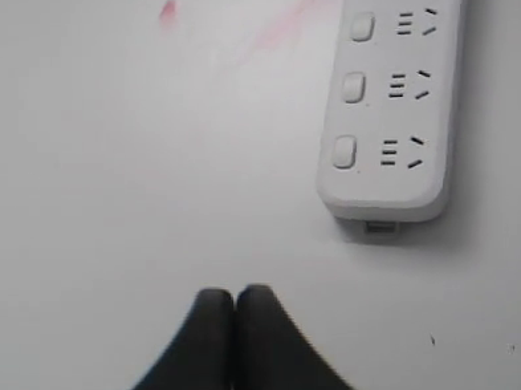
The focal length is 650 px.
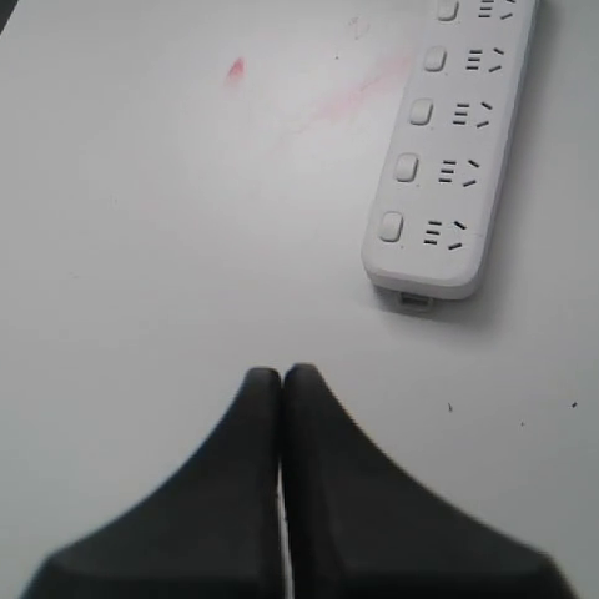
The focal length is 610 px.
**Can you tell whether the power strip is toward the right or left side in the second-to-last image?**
Right

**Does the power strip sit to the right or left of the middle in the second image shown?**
Right

